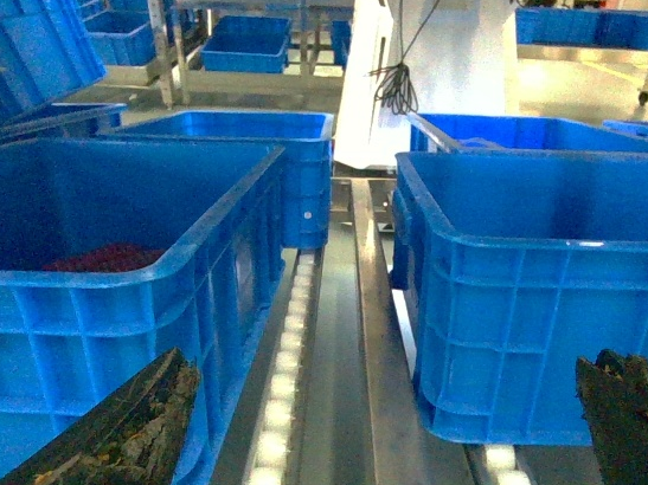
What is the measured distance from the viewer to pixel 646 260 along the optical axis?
11.04 inches

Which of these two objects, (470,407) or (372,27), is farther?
(372,27)

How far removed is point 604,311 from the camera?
0.970ft

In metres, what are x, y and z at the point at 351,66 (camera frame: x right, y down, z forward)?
(0.081, -0.512, 1.405)

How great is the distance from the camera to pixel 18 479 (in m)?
0.065

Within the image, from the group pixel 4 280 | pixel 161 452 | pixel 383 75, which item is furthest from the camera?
pixel 383 75

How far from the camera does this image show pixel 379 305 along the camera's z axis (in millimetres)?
554

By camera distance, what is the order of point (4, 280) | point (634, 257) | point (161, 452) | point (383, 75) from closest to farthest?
point (161, 452) → point (4, 280) → point (634, 257) → point (383, 75)

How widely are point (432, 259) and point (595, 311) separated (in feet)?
0.358

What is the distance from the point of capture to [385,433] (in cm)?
33.6

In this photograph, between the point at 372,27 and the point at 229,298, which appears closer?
the point at 229,298

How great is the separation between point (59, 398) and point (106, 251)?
0.426m

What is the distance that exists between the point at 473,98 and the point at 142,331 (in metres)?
1.323

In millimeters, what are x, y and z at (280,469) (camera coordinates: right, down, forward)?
(-32, 164, 340)

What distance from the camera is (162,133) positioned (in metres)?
0.914

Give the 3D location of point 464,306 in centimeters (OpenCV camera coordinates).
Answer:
(9.2, 4.2, 30.4)

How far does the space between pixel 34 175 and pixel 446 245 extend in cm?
54.7

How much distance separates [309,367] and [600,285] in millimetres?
276

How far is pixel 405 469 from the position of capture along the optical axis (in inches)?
11.95

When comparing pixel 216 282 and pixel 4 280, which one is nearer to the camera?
pixel 4 280

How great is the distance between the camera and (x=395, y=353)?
0.447 meters

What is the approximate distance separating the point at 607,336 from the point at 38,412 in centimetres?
33.9

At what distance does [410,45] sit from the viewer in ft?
4.292
